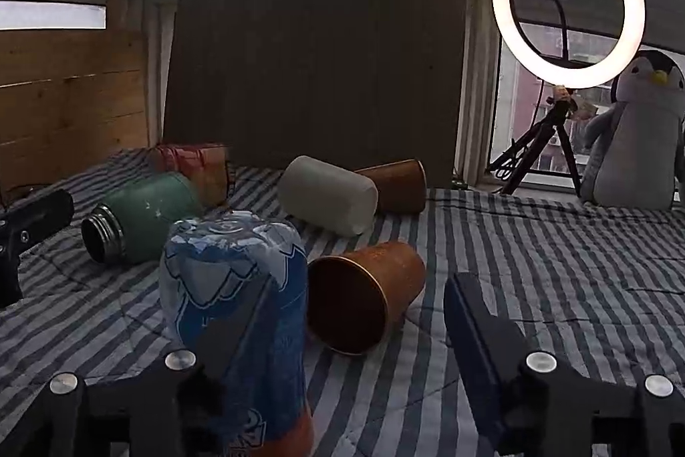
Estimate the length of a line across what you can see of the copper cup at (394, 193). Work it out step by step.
True size ≈ 6.5 cm
Endpoints: (389, 163), (398, 213)
Apparent size = sqrt((398 - 389)^2 + (213 - 163)^2) = 51 px
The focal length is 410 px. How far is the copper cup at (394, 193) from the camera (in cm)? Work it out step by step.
Distance = focal length * true size / apparent size = 410 * 6.5 / 51 = 52.3 cm
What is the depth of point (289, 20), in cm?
67.4
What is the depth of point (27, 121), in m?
0.515
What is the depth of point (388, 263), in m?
0.280
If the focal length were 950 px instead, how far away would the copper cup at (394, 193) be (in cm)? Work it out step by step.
Distance = focal length * true size / apparent size = 950 * 6.5 / 51 = 121.1 cm
